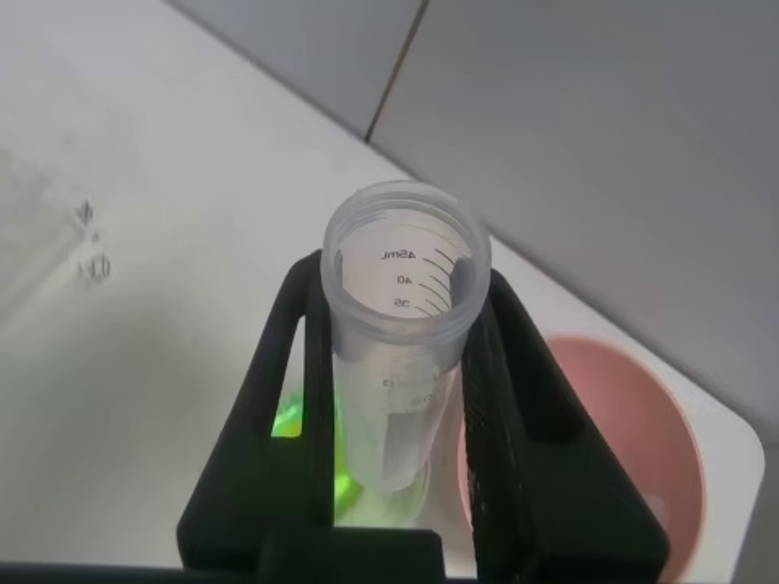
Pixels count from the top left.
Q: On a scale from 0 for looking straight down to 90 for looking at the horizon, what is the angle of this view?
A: 24°
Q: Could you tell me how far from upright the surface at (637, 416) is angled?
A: 26°
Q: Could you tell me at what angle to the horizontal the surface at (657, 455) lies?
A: 65°
